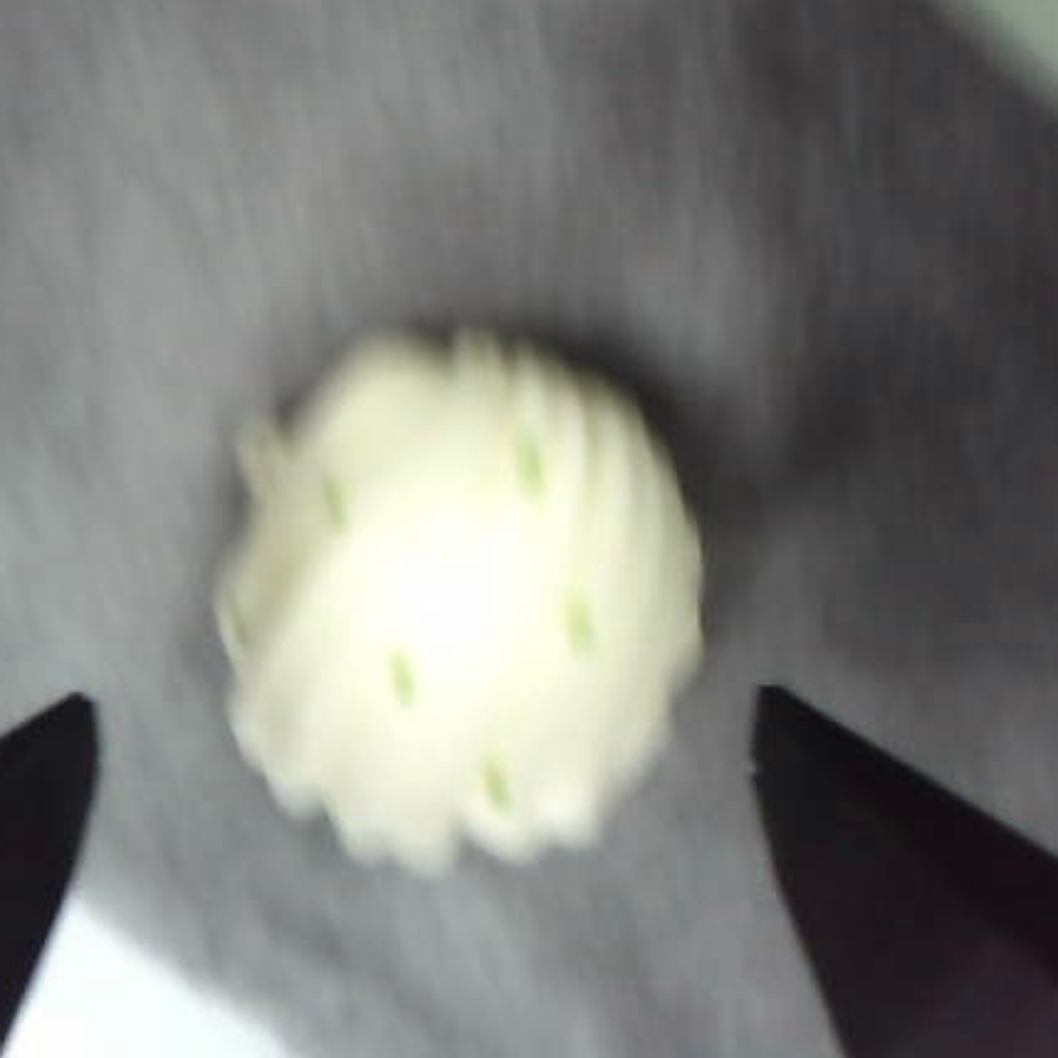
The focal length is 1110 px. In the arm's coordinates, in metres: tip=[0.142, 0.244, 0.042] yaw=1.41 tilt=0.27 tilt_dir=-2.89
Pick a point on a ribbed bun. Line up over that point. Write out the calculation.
Ribbed bun: at (463, 594)
Spot straight below the gripper: (429, 729)
Gap right in the picture ≈ 0.003 m
Gap up in the picture ≈ 0.017 m
Picture right, in the arm's axes = (cos(yaw), sin(yaw)) = (cos(1.41), sin(1.41)) = (0.160, 0.987)
Picture up, in the arm's axes = (-sin(yaw), cos(yaw)) = (-0.987, 0.160)
Move = gap right · picture right + gap up · picture up = 0.003 · (0.160, 0.987) + 0.017 · (-0.987, 0.160) = (-0.016, 0.006) m
Goal = tip + move = (0.142, 0.244) + (-0.016, 0.006) = (0.126, 0.250) m
Length of the move = √((-0.016)² + 0.006²) = 0.017 m
Lined up to begin with (within 0.02 m)? 0.017 < 0.02, so yes
